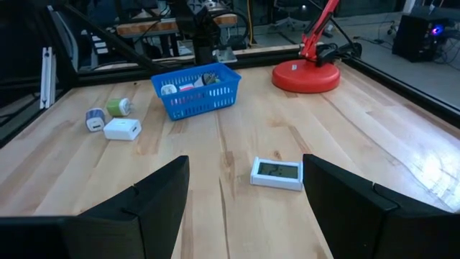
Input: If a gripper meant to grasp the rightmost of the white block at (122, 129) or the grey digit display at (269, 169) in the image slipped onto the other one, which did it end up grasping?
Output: The white block.
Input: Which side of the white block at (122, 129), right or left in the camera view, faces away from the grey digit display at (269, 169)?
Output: Left.
